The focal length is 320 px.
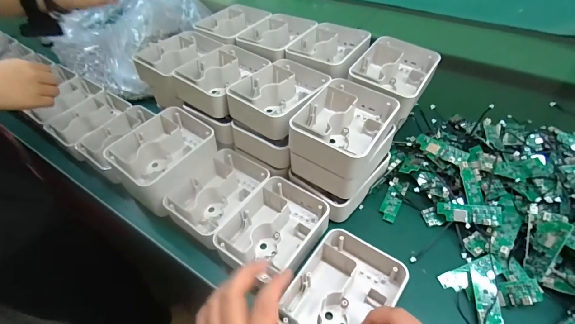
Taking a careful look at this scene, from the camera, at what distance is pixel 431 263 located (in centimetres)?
38.1

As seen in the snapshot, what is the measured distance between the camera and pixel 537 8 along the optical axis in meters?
0.755

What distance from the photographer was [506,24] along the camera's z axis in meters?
0.786

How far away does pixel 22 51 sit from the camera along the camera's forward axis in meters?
0.722

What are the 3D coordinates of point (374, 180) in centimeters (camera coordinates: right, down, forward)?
(12.1, 2.6, 43.8)

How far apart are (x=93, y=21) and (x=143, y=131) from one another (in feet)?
1.922

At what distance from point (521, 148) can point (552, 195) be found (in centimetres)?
7.2

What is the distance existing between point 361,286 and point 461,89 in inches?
17.83

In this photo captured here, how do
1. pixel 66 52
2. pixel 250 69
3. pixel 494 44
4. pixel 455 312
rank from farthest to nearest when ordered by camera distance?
1. pixel 494 44
2. pixel 66 52
3. pixel 250 69
4. pixel 455 312

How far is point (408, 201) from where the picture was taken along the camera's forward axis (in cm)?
43.5

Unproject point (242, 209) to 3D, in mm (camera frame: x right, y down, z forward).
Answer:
(-58, 61, 409)

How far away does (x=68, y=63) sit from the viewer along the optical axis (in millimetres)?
693

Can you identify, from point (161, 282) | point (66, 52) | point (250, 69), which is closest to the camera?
point (250, 69)

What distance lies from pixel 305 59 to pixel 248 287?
1.099 feet

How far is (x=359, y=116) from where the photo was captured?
0.433 meters

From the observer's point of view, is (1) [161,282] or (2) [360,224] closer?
(2) [360,224]

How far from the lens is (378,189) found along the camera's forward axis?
0.453 metres

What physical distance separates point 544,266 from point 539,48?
617mm

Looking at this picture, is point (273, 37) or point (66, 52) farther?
point (66, 52)

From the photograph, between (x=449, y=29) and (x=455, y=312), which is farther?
(x=449, y=29)

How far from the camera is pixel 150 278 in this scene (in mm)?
930

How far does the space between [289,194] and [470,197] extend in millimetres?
236

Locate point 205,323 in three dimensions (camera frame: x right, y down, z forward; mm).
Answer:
(-76, 149, 291)
